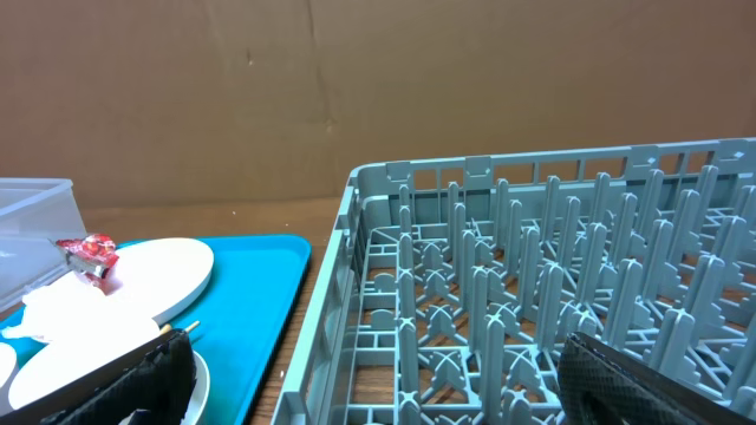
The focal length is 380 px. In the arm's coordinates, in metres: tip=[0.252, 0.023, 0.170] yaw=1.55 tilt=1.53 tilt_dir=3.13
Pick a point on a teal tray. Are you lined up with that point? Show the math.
Teal tray: at (242, 308)
Going straight down, the gripper lands: below the image
Error right in the image ≈ -0.158 m
Error up in the image ≈ 0.243 m
Image right, in the arm's axes = (cos(yaw), sin(yaw)) = (cos(1.55), sin(1.55)) = (0.021, 1.000)
Image up, in the arm's axes = (-sin(yaw), cos(yaw)) = (-1.000, 0.021)
Move = error right · image right + error up · image up = -0.158 · (0.021, 1.000) + 0.243 · (-1.000, 0.021) = (-0.246, -0.153) m
Goal = tip + move = (0.252, 0.023) + (-0.246, -0.153) = (0.006, -0.130) m
Distance to move = √((-0.246)² + (-0.153)²) = 0.290 m
Lined up (within 0.02 m)? 0.290 ≥ 0.02, so no
